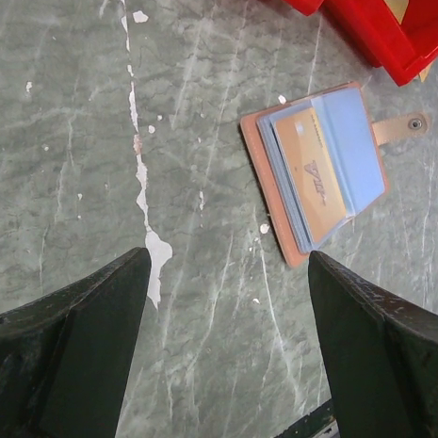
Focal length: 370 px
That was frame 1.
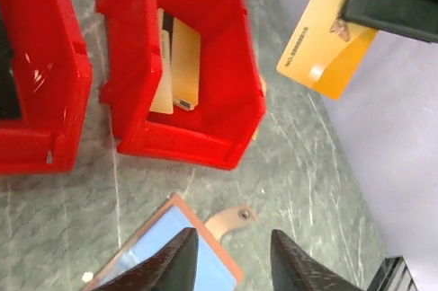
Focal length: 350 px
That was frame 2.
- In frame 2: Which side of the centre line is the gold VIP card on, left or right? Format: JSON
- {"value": "right"}
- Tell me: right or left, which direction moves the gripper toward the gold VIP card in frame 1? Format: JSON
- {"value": "right"}
